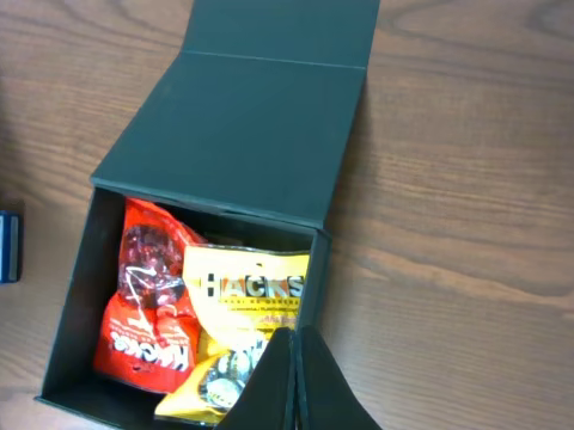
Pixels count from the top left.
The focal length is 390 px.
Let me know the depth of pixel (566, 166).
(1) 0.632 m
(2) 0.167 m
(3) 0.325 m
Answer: 3
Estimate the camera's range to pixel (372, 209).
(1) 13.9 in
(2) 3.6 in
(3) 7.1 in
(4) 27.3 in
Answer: 1
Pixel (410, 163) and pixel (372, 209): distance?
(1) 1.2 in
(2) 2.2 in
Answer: 2
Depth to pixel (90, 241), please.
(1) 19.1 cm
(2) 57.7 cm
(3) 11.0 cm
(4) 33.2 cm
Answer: 4
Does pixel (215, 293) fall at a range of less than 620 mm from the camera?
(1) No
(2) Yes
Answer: 2
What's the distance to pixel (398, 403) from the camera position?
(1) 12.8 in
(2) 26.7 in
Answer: 1
